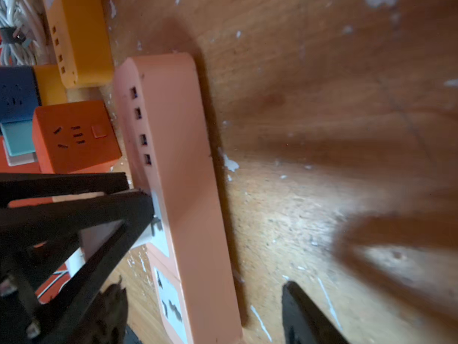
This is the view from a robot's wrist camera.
[request] How much lateral travel brings the tool tip in line with the socket at <177, 174>? [mm] Reply in plain English.
[reply] 14 mm left to line up with the socket at <177, 174>.
[request] What vertical correction in the tool frame aligns the tool tip with the socket at <177, 174>? [mm] Reply in plain English.
[reply] Move 22 mm up.
[request] Would the gripper still be short of the socket at <177, 174> after advancing 37 mm in the direction it points? Write 1 for yes and 0 for no.
[reply] 1
